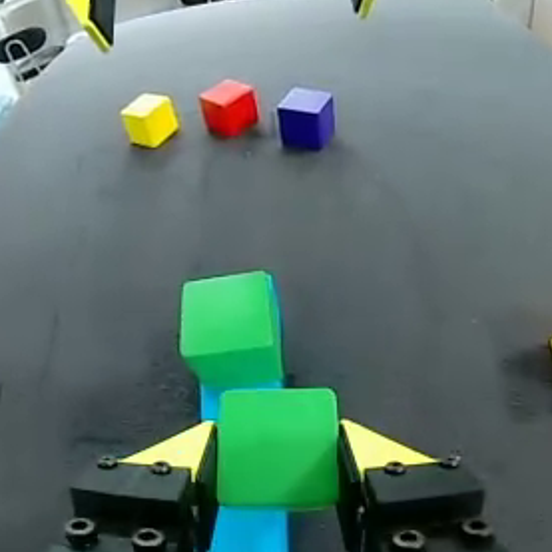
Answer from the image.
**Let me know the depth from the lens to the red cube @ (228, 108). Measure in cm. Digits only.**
29

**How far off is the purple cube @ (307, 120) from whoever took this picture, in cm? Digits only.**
27

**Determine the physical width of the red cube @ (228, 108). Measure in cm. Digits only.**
4

